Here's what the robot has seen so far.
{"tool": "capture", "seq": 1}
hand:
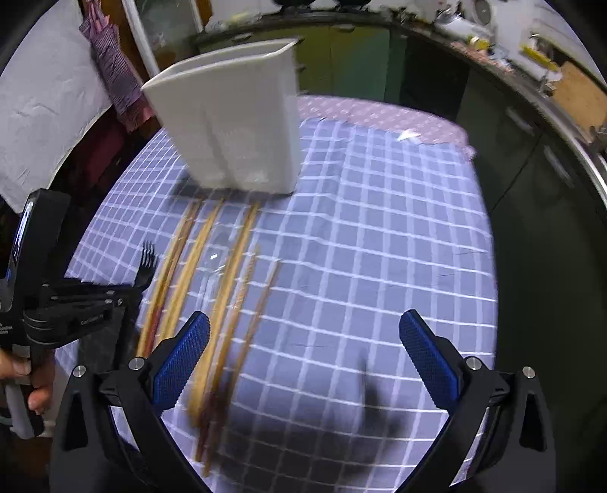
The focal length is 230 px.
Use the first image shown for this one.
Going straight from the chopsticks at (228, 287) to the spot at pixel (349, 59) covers 66 inches.
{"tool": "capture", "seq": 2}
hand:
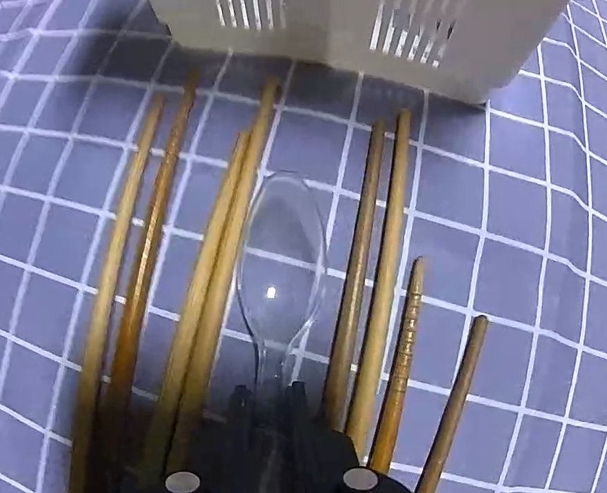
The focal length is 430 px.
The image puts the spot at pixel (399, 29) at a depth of 5 inches.
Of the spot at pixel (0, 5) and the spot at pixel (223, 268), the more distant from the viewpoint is the spot at pixel (0, 5).
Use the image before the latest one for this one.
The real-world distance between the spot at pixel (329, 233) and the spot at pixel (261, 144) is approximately 4 inches.
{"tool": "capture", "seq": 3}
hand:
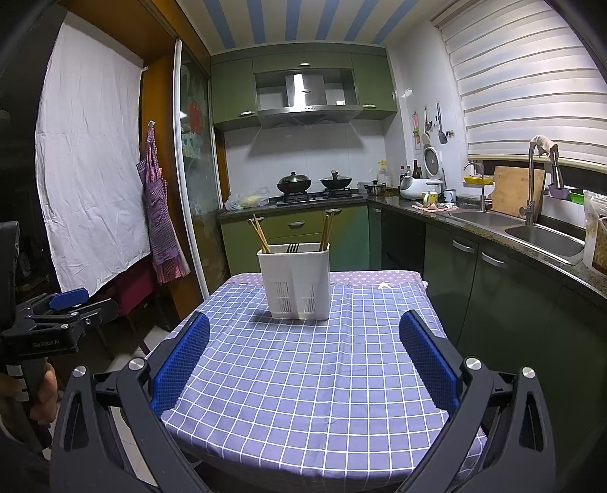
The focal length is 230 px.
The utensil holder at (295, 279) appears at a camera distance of 19 inches.
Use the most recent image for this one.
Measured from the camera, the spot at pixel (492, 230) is 27 inches away.
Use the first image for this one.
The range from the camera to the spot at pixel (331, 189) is 10 inches.
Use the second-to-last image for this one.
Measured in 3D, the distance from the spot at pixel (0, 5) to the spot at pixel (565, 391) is 13 inches.
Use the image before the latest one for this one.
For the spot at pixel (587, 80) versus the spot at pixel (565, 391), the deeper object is the spot at pixel (587, 80).
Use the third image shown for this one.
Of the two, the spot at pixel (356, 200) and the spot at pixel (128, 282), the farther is the spot at pixel (356, 200).
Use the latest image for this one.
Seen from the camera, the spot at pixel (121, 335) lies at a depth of 56 inches.
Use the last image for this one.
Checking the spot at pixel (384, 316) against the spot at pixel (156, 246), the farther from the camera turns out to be the spot at pixel (156, 246).
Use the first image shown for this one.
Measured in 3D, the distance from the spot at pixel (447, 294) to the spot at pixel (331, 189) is 6 inches.
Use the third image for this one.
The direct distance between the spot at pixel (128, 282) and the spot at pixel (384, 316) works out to 58 inches.
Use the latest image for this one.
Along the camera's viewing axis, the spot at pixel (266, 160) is 89 inches out.
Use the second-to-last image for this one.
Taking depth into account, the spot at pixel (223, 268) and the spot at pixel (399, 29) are 4 inches apart.
